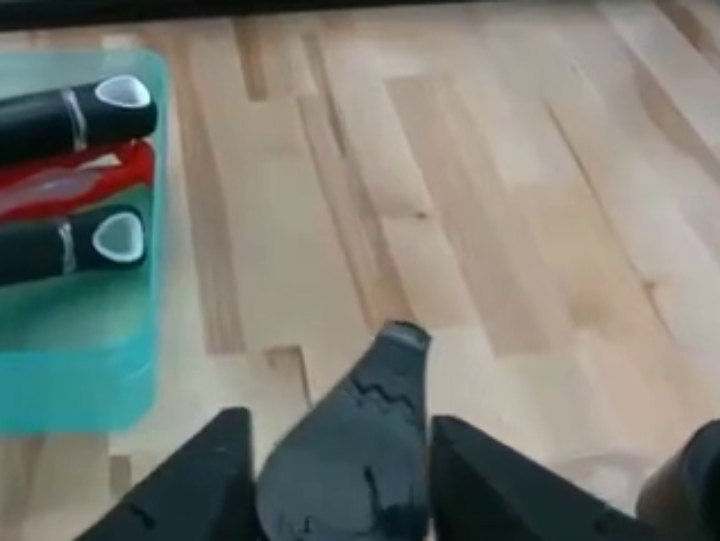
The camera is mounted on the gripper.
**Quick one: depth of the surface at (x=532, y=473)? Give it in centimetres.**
about 8.5 centimetres

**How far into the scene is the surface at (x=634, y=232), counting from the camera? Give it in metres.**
about 0.414 metres

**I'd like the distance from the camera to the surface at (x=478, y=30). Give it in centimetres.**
about 53.0 centimetres

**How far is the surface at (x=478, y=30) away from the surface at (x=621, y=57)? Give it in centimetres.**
about 9.7 centimetres

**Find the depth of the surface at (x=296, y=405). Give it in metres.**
about 0.322 metres

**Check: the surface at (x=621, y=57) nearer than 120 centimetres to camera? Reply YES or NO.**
YES

